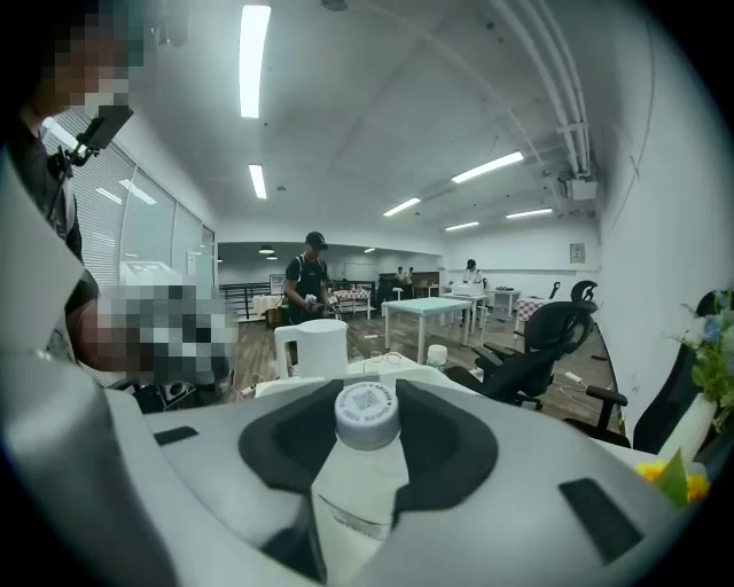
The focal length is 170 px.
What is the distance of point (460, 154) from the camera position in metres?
2.614

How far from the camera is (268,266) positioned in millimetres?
5471

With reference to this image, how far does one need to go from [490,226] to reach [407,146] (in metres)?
4.218

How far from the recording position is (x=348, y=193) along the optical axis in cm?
447.8

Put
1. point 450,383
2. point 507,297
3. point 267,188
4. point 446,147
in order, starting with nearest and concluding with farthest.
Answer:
1. point 450,383
2. point 446,147
3. point 267,188
4. point 507,297

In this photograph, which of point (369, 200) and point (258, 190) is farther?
point (369, 200)

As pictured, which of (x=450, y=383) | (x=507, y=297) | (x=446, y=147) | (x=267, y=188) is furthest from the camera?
(x=507, y=297)

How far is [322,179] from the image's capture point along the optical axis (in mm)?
3768

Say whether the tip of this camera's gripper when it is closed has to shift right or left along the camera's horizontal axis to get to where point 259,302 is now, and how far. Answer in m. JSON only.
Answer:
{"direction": "left", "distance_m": 2.407}

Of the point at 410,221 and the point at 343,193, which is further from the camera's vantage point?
the point at 410,221

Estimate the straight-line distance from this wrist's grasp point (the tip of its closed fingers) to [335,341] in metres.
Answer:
0.345

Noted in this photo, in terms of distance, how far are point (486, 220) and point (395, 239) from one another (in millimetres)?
3160

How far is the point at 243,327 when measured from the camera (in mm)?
3702

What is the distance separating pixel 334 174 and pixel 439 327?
4.457 meters

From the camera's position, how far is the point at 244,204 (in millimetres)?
3782

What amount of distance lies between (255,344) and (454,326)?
4364 millimetres

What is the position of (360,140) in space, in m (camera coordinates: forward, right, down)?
(2.532, -0.154, -2.843)

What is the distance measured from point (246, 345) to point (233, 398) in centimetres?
156.3

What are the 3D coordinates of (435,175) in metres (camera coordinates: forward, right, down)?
(3.485, 1.568, -2.855)

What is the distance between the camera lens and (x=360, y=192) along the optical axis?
4.418m

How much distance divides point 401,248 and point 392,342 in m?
3.738

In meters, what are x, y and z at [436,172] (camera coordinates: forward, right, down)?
(3.356, 1.551, -2.856)

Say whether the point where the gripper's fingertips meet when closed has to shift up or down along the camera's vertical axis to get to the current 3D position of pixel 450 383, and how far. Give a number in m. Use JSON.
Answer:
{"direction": "down", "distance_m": 0.069}

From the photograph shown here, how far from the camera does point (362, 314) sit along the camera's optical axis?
525.6 cm

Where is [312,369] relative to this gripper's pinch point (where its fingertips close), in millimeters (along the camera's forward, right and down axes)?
(313, -140, 139)

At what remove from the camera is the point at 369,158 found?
3.057 metres
